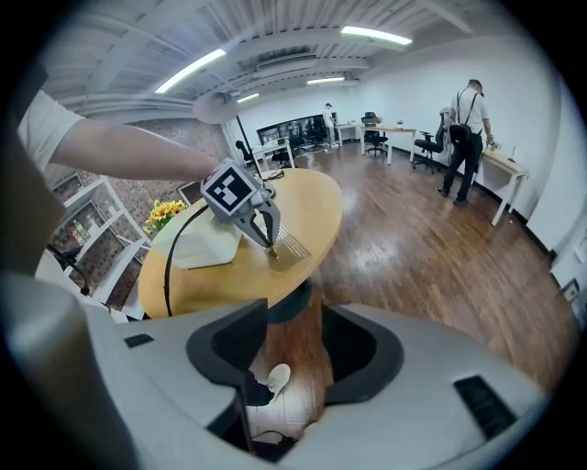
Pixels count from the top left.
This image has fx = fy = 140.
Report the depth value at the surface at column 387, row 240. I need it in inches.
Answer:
About 40.9 in
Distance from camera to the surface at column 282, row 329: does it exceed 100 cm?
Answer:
No
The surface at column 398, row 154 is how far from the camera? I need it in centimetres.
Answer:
About 264.0 cm
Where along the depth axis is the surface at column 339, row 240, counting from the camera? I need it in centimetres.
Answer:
About 117.2 cm
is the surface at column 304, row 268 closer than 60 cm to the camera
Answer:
Yes
